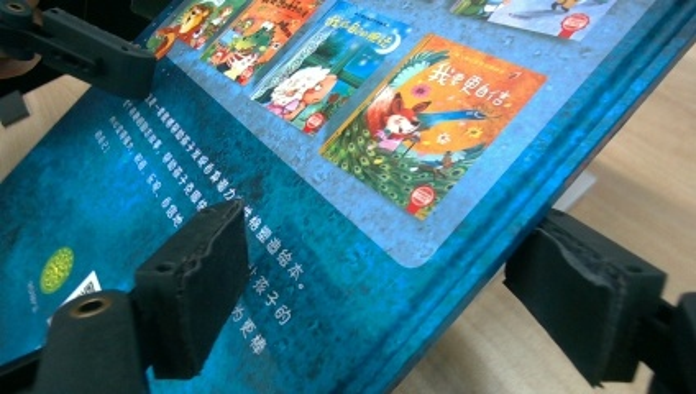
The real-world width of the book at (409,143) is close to 0.045 meters.
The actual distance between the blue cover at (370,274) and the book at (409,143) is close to 0.034 meters.
